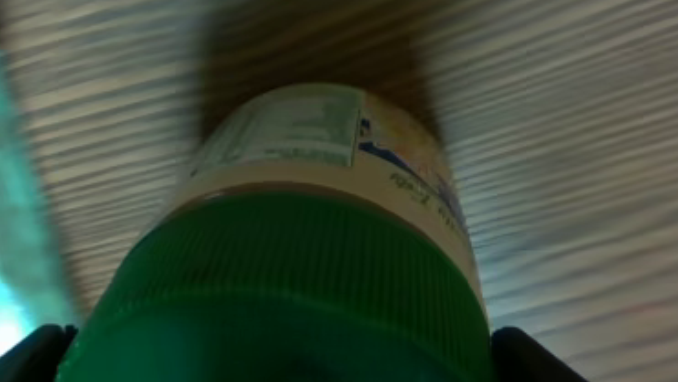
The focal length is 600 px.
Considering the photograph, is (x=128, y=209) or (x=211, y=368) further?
(x=128, y=209)

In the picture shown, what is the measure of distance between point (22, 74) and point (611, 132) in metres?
0.15

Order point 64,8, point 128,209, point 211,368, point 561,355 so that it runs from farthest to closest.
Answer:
point 561,355 > point 128,209 > point 64,8 > point 211,368

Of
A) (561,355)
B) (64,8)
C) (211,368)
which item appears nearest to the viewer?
(211,368)

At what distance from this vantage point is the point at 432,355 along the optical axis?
2.86 inches

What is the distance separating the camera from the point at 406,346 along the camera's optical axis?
0.235ft

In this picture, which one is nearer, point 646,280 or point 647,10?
point 647,10

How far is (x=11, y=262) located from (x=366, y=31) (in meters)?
0.11

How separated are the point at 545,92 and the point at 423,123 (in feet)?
0.10

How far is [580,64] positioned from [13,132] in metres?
0.14

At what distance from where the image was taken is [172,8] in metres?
0.14

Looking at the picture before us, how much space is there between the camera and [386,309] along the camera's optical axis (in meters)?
0.07

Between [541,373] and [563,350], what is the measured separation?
11.3 cm

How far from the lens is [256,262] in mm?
73

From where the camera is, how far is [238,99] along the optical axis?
148 mm

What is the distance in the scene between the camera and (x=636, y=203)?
16.2cm

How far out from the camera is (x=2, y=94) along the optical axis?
143mm

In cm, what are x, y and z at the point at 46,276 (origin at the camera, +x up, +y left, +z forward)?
(-2.4, 8.1, 16.0)

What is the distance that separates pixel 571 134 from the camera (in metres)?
0.15

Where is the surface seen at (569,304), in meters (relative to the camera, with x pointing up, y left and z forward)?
(-0.032, -0.064, 0.176)

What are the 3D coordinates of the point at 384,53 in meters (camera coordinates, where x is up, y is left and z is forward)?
(0.033, -0.011, 0.143)

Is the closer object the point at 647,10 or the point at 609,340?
the point at 647,10
